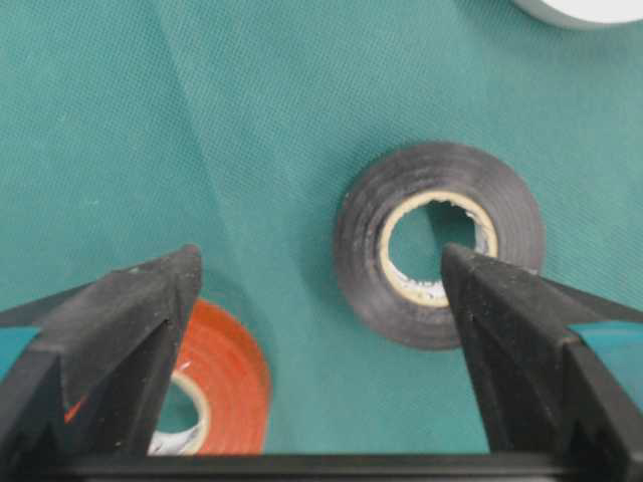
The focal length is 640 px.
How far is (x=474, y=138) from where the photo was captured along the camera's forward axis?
21.4cm

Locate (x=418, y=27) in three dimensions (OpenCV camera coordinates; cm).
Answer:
(3.5, -6.8, 20.9)

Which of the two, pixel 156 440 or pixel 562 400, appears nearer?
pixel 562 400

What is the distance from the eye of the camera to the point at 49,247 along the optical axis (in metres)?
0.222

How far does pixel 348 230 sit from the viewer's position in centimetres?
20.3

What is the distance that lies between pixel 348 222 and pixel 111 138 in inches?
3.36

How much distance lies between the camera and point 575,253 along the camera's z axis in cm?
22.0

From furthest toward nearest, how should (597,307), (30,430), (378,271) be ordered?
(378,271) > (597,307) > (30,430)

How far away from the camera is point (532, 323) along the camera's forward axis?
0.357 feet

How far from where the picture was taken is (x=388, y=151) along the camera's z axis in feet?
0.706

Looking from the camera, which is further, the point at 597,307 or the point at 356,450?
the point at 356,450

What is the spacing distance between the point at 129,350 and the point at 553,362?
0.074 m

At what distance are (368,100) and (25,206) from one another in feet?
0.402

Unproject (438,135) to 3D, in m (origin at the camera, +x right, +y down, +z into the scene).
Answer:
(0.042, -0.034, 0.214)

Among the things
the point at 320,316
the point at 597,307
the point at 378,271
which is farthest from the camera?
the point at 320,316

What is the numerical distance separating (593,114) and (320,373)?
12.8 centimetres

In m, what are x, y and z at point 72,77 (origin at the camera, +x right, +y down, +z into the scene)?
(-0.080, -0.053, 0.213)

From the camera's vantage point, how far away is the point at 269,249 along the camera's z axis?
0.724ft

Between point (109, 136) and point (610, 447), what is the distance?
18.0 cm

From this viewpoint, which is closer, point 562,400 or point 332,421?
point 562,400

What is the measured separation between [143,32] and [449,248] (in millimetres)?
125

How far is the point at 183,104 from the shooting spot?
0.700 ft

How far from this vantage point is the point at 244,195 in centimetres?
21.8
